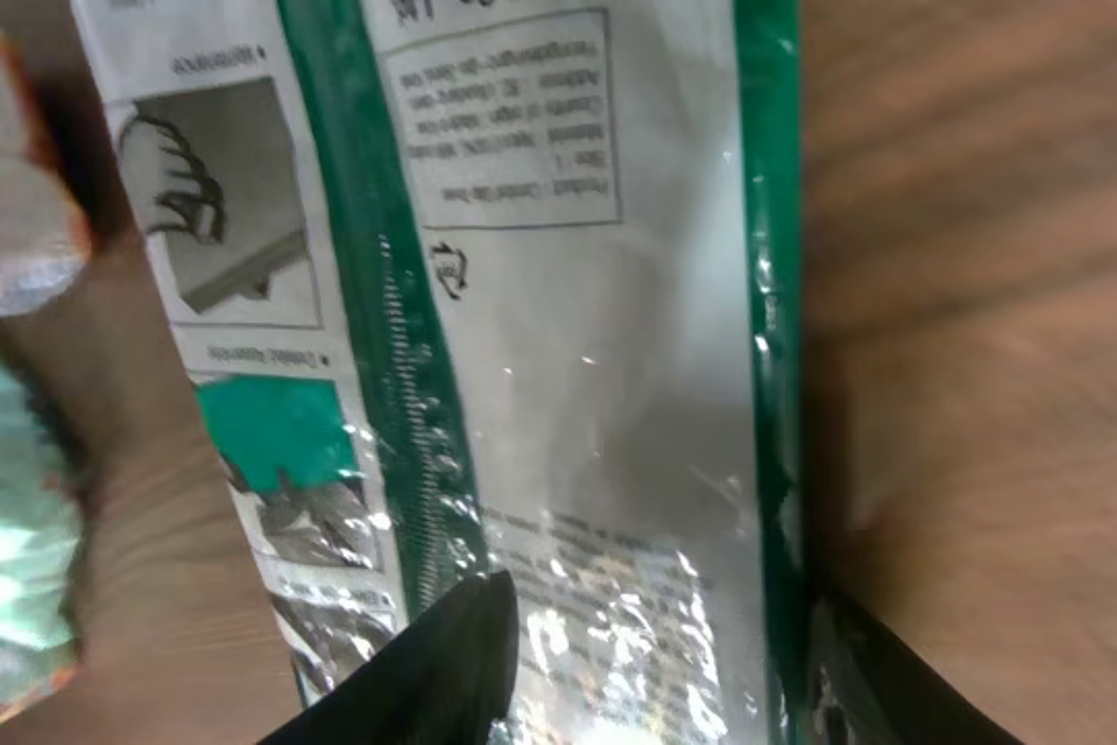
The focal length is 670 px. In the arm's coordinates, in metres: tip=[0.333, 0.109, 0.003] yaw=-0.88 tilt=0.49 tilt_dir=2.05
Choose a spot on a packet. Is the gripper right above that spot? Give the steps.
Packet: pixel (462, 189)
Going straight down, the gripper lands at: (650, 611)
Gap right in the image ~ -0.025 m
Gap up in the image ~ 0.057 m
Image right, in the arm's axes = (cos(yaw), sin(yaw)) = (cos(-0.88), sin(-0.88)) = (0.637, -0.771)
Image up, in the arm's axes = (-sin(yaw), cos(yaw)) = (0.771, 0.637)
Move = gap right * image right + gap up * image up = -0.025 * (0.637, -0.771) + 0.057 * (0.771, 0.637) = (0.028, 0.056) m
Goal = tip + move = (0.333, 0.109) + (0.028, 0.056) = (0.361, 0.165) m
Length of the move = sqrt(0.028**2 + 0.056**2) = 0.063 m
Lined up (within 0.02 m)? 0.063 >= 0.02, so no
